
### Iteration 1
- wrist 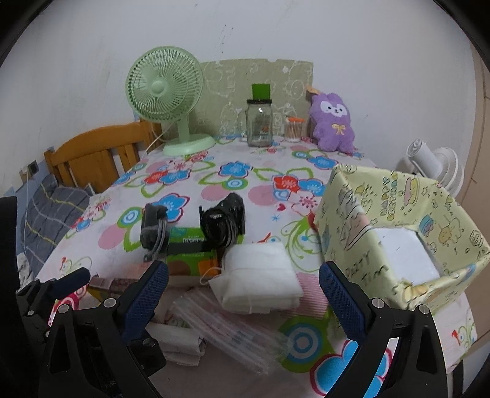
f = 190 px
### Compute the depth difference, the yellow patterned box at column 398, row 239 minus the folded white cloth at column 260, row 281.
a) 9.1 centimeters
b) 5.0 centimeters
b

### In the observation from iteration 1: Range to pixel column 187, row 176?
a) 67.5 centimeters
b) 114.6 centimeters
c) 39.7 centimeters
c


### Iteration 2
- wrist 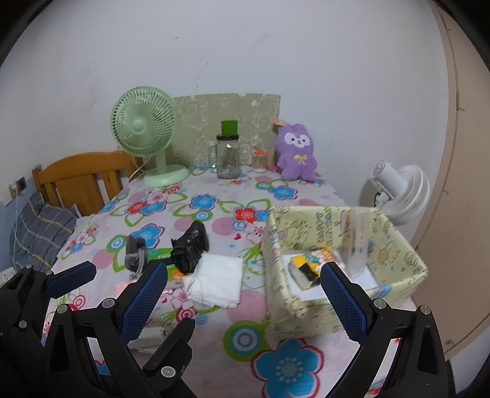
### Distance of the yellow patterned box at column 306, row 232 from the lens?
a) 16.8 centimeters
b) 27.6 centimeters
b

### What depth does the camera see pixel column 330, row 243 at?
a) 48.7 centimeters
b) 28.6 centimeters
b

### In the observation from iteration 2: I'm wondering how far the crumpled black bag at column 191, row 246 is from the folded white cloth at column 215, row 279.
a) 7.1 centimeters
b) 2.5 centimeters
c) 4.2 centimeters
a

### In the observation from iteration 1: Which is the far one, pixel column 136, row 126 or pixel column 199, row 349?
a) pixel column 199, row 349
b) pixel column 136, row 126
b


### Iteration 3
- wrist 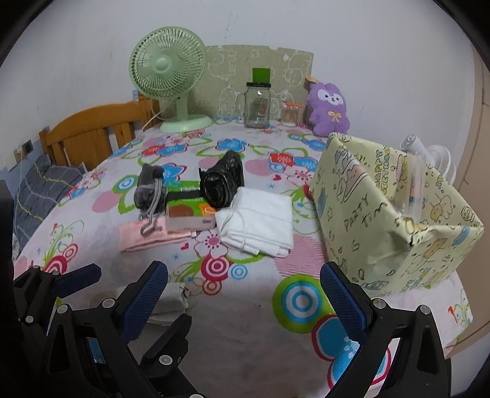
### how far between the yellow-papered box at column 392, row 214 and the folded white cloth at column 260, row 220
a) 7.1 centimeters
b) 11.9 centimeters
b

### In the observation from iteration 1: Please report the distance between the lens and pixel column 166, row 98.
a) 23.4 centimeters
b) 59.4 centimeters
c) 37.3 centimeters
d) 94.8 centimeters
c

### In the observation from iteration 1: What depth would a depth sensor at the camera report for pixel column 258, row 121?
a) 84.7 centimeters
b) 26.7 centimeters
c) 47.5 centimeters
c


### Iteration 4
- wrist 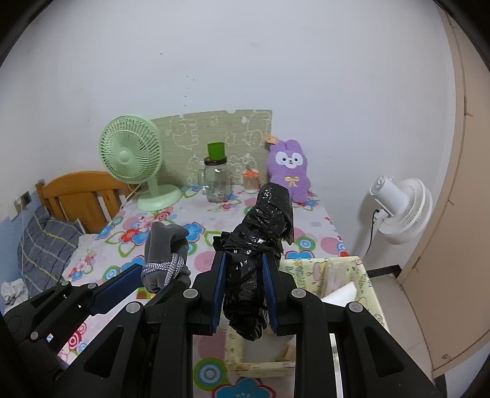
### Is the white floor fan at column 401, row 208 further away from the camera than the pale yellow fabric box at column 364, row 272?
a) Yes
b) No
a


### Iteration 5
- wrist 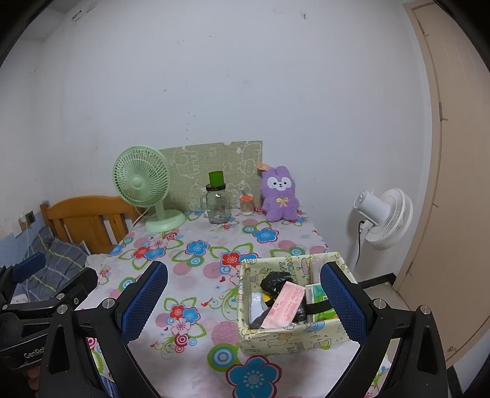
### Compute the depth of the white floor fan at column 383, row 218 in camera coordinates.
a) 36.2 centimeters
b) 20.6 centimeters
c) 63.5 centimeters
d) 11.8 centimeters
c

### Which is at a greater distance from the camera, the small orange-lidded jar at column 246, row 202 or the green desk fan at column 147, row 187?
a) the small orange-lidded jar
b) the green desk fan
a

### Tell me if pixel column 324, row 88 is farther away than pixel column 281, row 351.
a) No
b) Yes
b

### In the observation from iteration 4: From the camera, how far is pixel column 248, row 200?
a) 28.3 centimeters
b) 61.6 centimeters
b

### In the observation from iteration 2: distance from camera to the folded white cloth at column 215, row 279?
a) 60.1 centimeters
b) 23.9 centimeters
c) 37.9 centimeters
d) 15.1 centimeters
b

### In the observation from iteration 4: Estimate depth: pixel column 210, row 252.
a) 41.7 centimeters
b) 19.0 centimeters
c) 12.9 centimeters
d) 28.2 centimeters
a

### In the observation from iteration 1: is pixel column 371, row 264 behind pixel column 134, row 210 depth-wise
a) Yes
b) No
b

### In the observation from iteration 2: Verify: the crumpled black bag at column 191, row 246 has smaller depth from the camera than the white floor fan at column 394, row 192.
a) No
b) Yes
b

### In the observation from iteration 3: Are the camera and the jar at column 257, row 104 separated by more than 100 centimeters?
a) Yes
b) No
b

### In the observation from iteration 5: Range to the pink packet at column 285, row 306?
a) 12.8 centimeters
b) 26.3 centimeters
b

